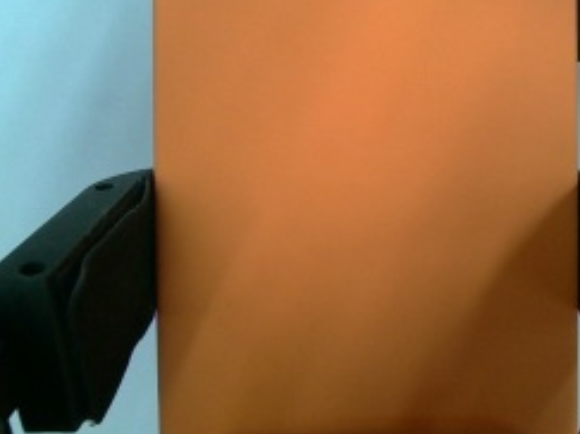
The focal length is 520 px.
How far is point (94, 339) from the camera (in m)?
0.068
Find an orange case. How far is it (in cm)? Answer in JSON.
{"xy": [366, 34], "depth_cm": 8.4}
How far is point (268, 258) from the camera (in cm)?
8.4
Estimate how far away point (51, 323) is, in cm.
6.2
